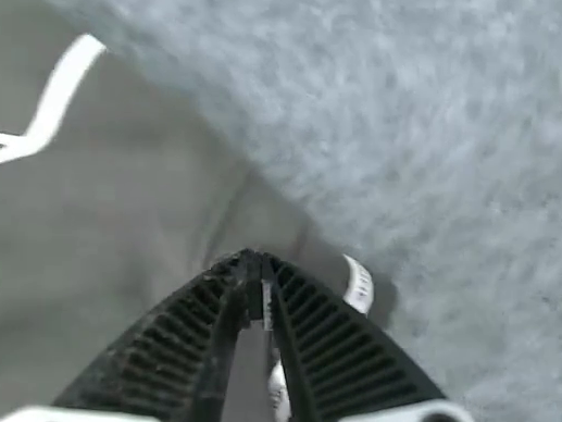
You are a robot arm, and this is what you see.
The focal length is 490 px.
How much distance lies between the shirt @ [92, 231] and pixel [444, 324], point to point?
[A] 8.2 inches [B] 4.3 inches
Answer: B
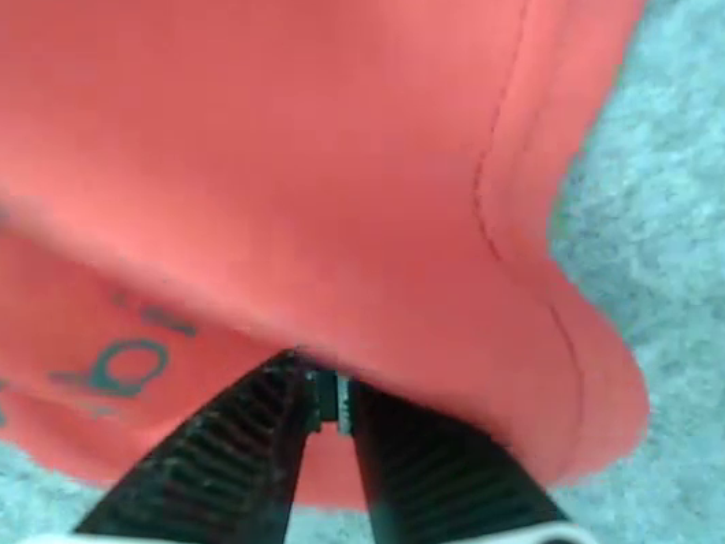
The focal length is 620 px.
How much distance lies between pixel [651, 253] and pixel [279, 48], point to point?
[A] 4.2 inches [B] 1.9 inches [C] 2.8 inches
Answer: C
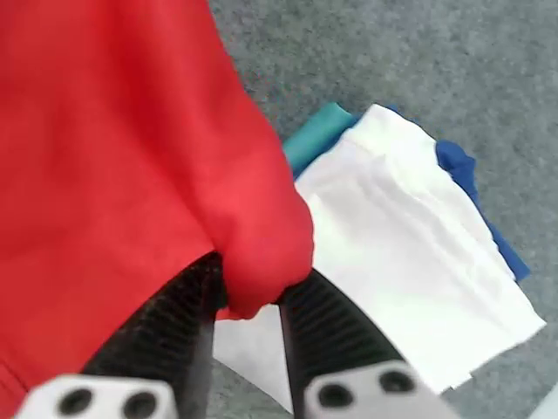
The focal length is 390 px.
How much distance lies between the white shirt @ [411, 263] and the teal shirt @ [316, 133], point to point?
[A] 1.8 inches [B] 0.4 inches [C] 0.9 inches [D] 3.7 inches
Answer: D
